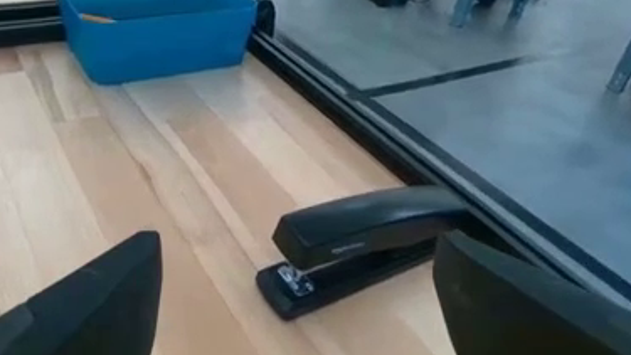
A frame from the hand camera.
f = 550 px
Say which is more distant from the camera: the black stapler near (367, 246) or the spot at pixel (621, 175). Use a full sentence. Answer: Between the black stapler near (367, 246) and the spot at pixel (621, 175), the more distant from the lens is the spot at pixel (621, 175).
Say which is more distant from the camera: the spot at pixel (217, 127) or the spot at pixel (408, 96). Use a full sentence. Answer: Between the spot at pixel (217, 127) and the spot at pixel (408, 96), the more distant from the lens is the spot at pixel (408, 96).
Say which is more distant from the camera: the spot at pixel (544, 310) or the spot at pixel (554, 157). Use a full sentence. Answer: Between the spot at pixel (544, 310) and the spot at pixel (554, 157), the more distant from the lens is the spot at pixel (554, 157).
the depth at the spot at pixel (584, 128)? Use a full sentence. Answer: The depth of the spot at pixel (584, 128) is 2.55 m.
